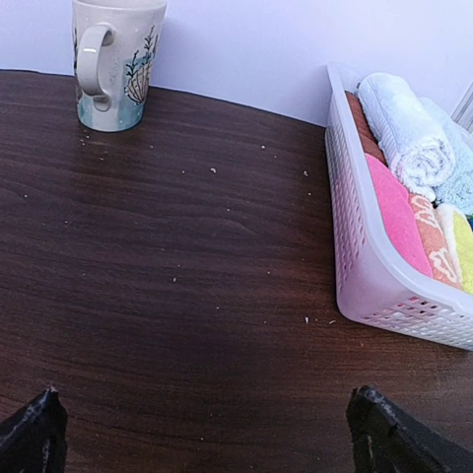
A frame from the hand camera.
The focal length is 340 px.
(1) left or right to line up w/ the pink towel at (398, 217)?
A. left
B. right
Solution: B
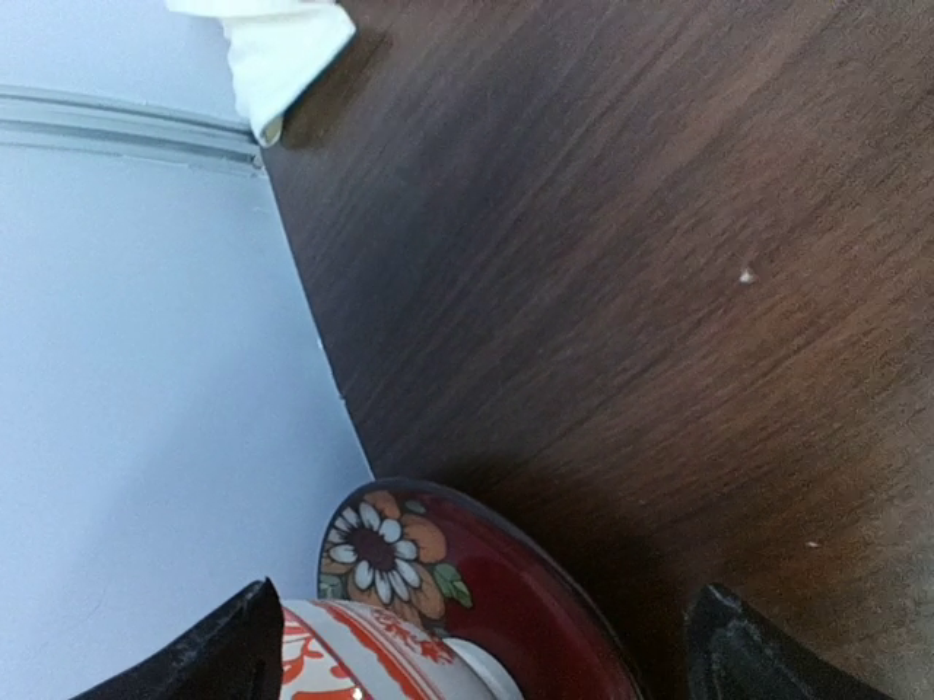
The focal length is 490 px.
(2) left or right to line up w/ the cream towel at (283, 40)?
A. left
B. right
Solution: A
